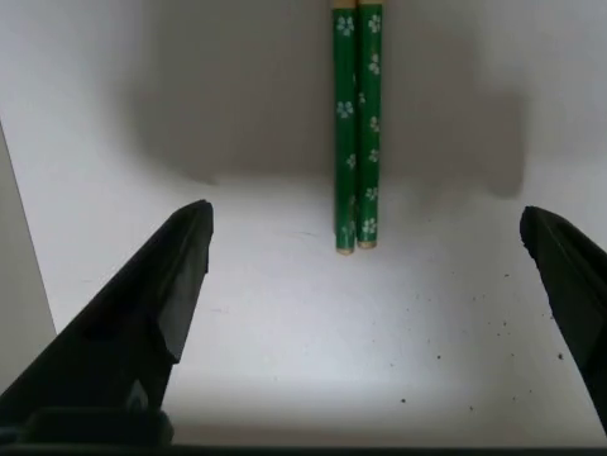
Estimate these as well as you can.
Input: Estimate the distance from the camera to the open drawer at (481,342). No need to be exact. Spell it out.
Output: sixteen centimetres
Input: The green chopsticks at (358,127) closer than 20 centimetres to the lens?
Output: yes
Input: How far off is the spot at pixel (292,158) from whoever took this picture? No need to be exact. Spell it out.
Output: fourteen centimetres
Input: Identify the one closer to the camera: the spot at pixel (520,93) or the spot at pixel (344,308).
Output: the spot at pixel (520,93)
